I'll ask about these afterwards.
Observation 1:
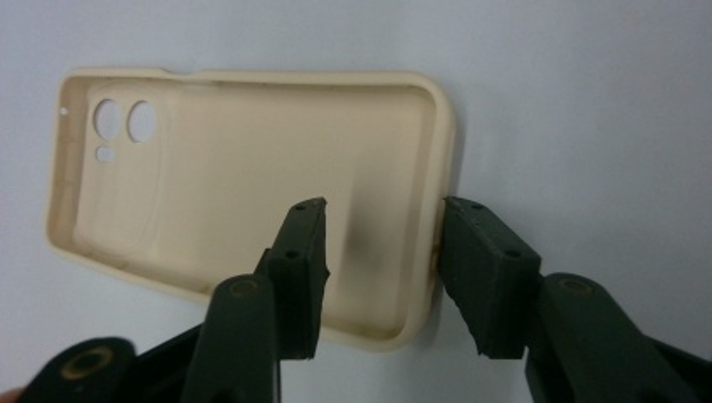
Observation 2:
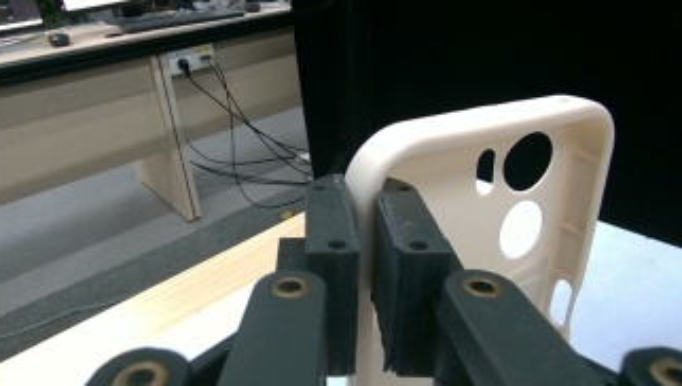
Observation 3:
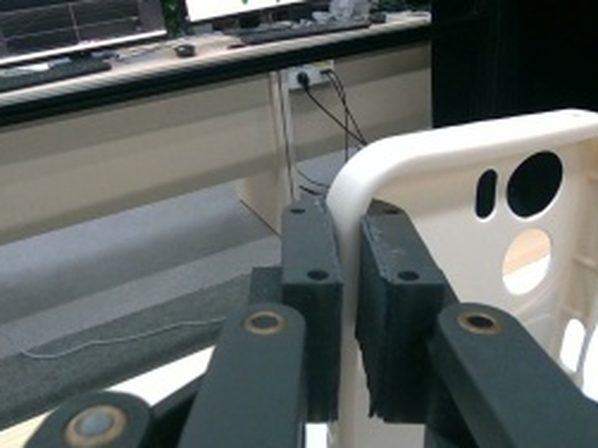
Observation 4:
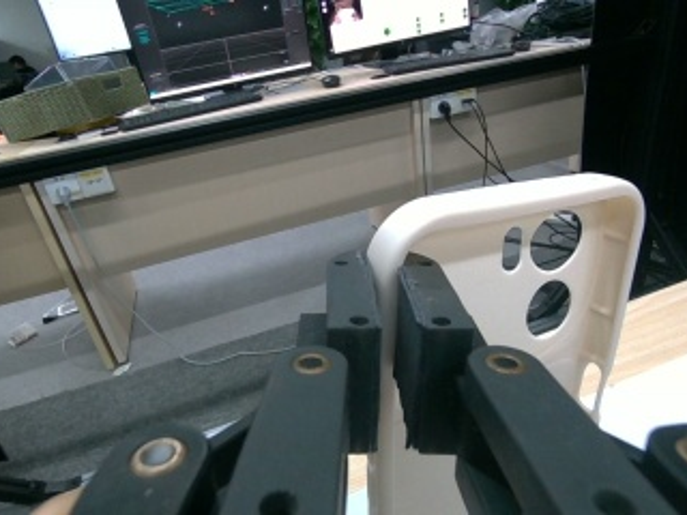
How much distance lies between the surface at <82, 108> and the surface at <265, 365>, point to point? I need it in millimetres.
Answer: 939 mm
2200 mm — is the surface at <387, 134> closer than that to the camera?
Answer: Yes
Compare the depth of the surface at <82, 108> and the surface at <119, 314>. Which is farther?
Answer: The surface at <119, 314>
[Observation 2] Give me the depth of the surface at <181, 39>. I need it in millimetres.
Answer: 1168 mm
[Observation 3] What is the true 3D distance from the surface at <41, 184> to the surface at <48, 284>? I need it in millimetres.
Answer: 581 mm
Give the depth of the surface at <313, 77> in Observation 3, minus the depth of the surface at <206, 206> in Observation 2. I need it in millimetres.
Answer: -271 mm
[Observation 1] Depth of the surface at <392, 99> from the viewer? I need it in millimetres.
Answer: 113 mm
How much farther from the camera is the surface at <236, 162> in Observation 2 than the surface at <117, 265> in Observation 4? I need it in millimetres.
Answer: 878 mm
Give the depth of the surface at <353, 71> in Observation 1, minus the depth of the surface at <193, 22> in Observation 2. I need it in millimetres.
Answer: -1454 mm
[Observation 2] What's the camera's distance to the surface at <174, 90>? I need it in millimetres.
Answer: 1617 mm
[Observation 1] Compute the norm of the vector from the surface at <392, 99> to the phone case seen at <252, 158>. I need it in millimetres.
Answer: 55 mm
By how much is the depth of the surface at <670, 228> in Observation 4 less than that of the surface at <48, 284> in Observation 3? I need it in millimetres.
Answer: 533 mm
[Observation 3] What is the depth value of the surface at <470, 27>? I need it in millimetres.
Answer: 1384 mm
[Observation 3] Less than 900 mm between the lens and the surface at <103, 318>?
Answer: No
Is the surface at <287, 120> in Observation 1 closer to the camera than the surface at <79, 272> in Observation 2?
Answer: Yes
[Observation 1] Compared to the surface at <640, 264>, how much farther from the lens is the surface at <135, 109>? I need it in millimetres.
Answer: 65 mm
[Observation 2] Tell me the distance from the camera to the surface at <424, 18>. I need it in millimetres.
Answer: 1282 mm
